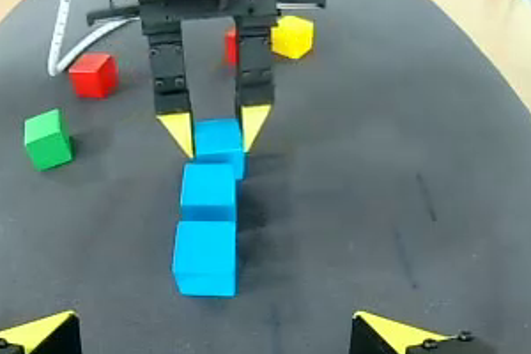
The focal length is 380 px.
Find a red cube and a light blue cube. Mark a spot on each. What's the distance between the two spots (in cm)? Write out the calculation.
Red cube: pixel (94, 71), depth ~ 29.5 cm
Light blue cube: pixel (207, 183), depth ~ 21.0 cm
Offset in the image plane ~ 14.1 cm
Depth offset = 29.5 - 21.0 = 8.5 cm
Straight-line distance = sqrt(offset in the image plane**2 + depth offset**2) = sqrt(14.1**2 + 8.5**2) = 16.5 cm
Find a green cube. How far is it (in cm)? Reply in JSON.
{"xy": [46, 130], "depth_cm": 24.9}
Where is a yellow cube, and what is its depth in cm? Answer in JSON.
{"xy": [294, 32], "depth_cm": 32.6}
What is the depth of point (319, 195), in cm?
23.8
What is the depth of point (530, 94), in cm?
156.0
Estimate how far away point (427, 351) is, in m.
0.068
